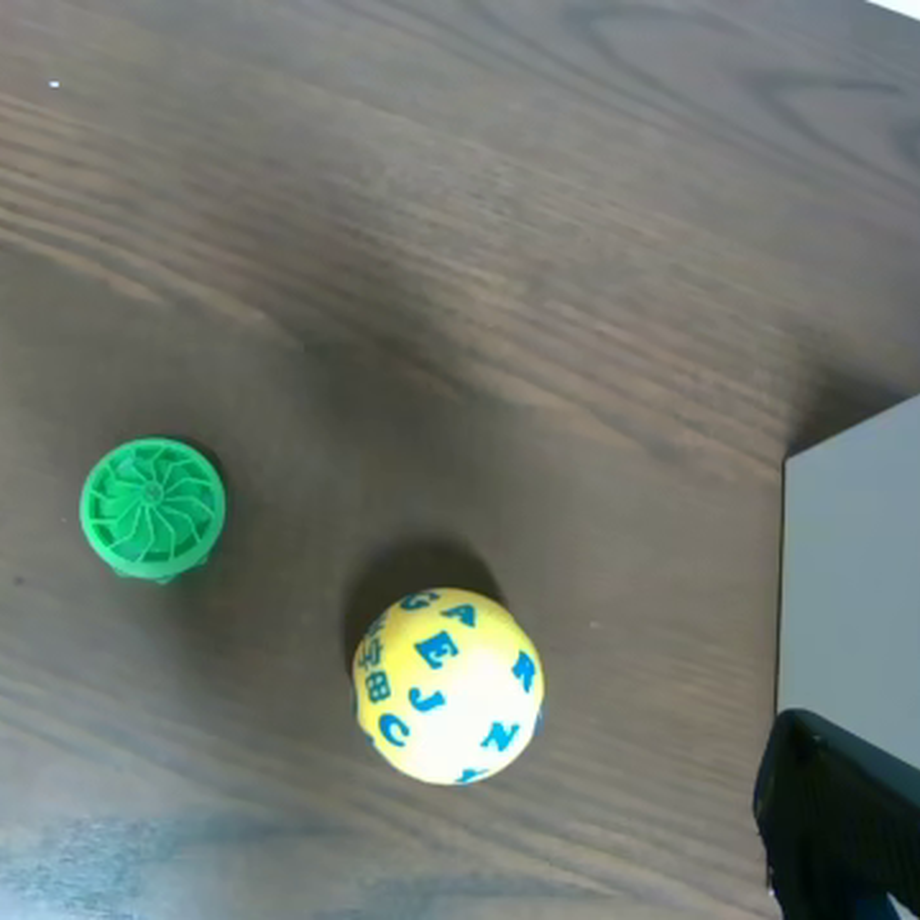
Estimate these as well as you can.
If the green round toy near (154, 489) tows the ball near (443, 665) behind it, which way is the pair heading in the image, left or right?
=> left
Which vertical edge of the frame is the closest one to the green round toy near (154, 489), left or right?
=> left
